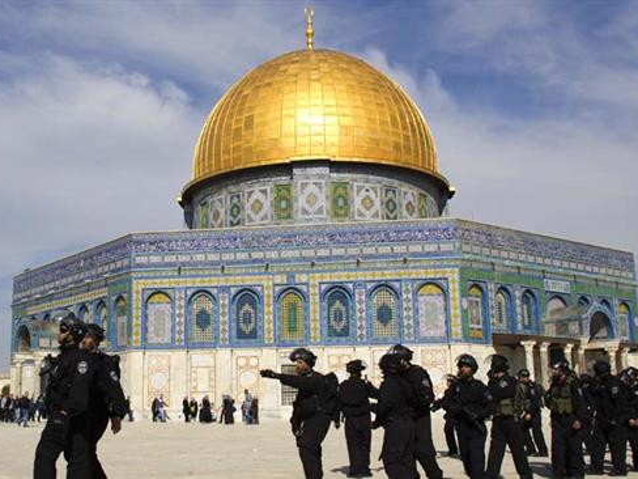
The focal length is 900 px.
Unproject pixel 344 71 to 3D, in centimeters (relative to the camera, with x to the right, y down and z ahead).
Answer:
(100, -660, 3545)

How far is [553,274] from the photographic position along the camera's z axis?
32.0 meters

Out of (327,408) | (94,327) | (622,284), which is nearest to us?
(94,327)

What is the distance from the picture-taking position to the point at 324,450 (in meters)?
14.1

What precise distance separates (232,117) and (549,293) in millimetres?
13640

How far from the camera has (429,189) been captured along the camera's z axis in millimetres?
35849

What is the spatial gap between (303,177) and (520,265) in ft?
27.2

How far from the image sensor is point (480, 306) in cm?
2941

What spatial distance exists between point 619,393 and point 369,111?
24052mm

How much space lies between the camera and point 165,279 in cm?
2967

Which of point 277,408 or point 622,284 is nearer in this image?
point 277,408

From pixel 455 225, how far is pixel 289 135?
7767mm

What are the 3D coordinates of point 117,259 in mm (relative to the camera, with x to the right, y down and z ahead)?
(-6929, 695, 30633)

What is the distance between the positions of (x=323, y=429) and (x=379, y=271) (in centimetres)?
2087

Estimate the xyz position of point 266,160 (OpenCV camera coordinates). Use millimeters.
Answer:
(-1960, -2927, 33259)

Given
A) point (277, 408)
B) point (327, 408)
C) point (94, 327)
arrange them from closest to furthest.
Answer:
point (94, 327) < point (327, 408) < point (277, 408)

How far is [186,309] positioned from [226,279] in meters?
1.67

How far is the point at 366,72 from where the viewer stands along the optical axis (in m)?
36.2

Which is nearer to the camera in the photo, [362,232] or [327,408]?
[327,408]

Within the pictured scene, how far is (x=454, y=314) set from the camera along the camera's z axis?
28.4 m

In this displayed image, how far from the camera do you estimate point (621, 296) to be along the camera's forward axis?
34.6 metres

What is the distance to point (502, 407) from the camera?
9475 mm

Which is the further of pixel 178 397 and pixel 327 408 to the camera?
pixel 178 397
